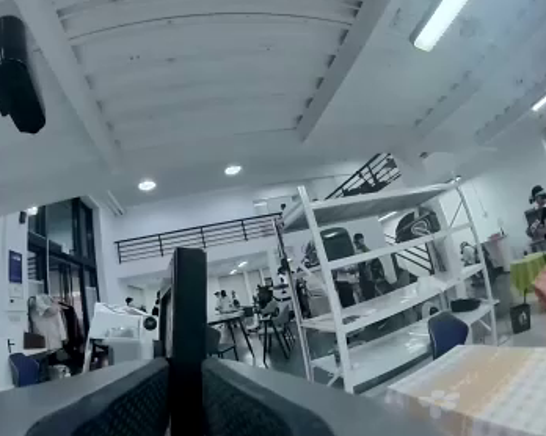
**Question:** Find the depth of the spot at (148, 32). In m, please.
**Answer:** about 1.118 m

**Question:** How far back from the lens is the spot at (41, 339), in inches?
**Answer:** about 77.4 in

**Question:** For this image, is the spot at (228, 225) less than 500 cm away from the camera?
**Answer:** no

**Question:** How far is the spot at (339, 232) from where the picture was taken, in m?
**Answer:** about 1.887 m

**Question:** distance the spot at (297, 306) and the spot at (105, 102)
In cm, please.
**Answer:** about 228.6 cm

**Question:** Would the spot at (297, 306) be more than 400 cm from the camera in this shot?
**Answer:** no

